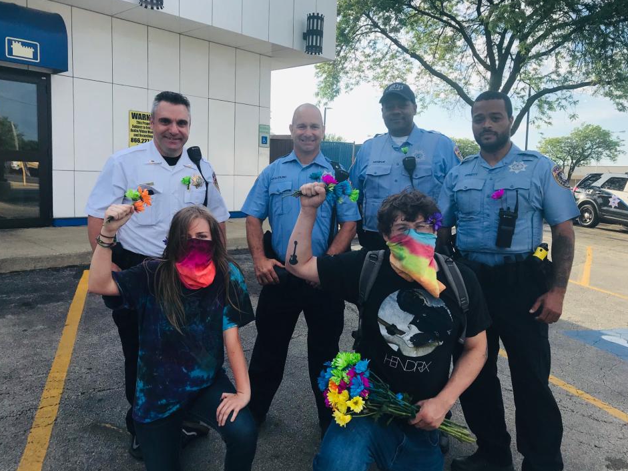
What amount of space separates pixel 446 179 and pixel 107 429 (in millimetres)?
2551

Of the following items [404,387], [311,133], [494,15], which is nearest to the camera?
[404,387]

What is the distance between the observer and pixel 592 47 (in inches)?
608

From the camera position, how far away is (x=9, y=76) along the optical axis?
27.6 ft

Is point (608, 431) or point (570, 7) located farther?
point (570, 7)

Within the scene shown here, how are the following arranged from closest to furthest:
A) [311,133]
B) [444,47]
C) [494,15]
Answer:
[311,133] < [494,15] < [444,47]

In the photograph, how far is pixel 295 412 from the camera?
322 centimetres

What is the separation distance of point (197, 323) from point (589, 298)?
6.45 meters

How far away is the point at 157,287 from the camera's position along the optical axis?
7.01 feet

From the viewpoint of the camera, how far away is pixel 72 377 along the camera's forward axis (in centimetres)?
352

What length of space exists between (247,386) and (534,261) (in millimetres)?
1607

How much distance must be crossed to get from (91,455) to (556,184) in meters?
2.93

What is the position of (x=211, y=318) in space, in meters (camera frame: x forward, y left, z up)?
(2.20, 0.47, -0.38)

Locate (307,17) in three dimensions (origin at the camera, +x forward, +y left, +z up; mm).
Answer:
(11313, 142, 5143)

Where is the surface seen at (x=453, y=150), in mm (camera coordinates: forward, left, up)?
(3438, -999, 610)

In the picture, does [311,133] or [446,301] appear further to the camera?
[311,133]

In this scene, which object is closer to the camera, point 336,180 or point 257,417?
point 336,180

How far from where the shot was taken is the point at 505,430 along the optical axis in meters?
2.67

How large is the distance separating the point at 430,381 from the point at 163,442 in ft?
3.87

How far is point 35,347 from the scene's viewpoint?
13.1ft

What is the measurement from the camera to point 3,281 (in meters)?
5.87

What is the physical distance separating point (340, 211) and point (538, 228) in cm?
115

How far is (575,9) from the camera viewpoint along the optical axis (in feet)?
48.6
